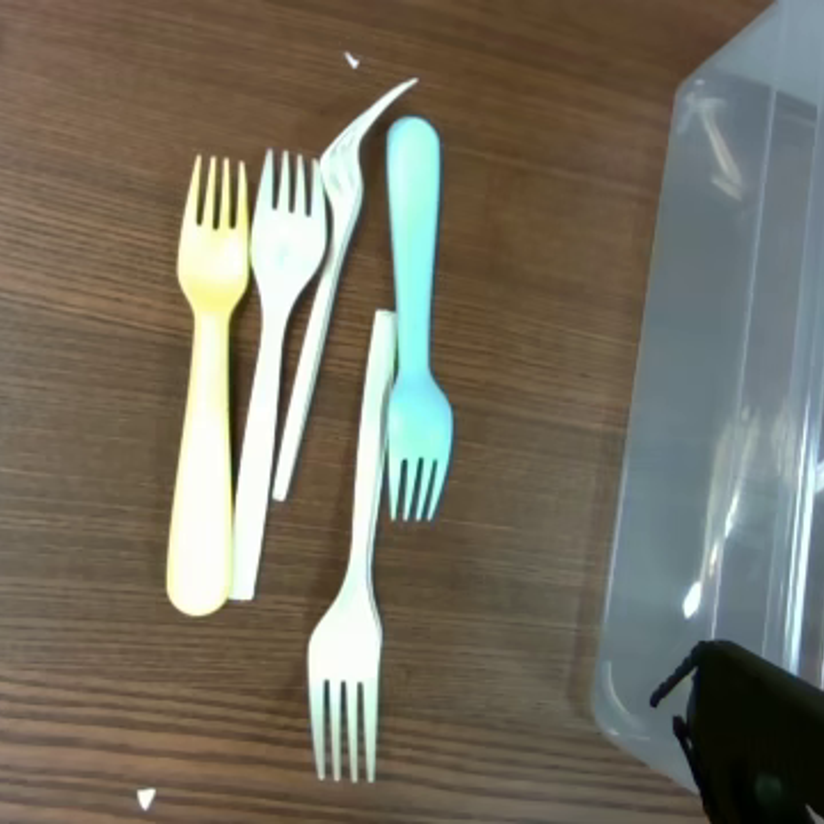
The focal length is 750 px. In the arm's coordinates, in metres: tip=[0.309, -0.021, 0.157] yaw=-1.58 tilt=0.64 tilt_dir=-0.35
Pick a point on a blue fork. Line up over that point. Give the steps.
Blue fork: at (413, 321)
Going straight down, the gripper lands at: (219, 575)
Gap right in the picture ≈ 0.071 m
Gap up in the picture ≈ 0.095 m
Picture right, in the arm's axes = (cos(yaw), sin(yaw)) = (cos(-1.58), sin(-1.58)) = (-0.009, -1.000)
Picture up, in the arm's axes = (-sin(yaw), cos(yaw)) = (1.000, -0.009)
Move = gap right × picture right + gap up × picture up = 0.071 × (-0.009, -1.000) + 0.095 × (1.000, -0.009) = (0.094, -0.072) m
New position = tip + move = (0.309, -0.021) + (0.094, -0.072) = (0.403, -0.093) m
Distance to move = √(0.094² + (-0.072)²) = 0.118 m
Lined up to begin with (within 0.02 m)? 0.118 ≥ 0.02, so no
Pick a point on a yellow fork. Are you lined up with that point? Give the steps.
Yellow fork: at (207, 392)
Going straight down, the gripper lands at: (219, 575)
Gap right in the picture ≈ -0.006 m
Gap up in the picture ≈ 0.063 m
Picture right, in the arm's axes = (cos(yaw), sin(yaw)) = (cos(-1.58), sin(-1.58)) = (-0.009, -1.000)
Picture up, in the arm's axes = (-sin(yaw), cos(yaw)) = (1.000, -0.009)
Move = gap right × picture right + gap up × picture up = -0.006 × (-0.009, -1.000) + 0.063 × (1.000, -0.009) = (0.063, 0.005) m
New position = tip + move = (0.309, -0.021) + (0.063, 0.005) = (0.372, -0.016) m
Distance to move = √(0.063² + 0.005²) = 0.063 m
Lined up (within 0.02 m)? 0.063 ≥ 0.02, so no
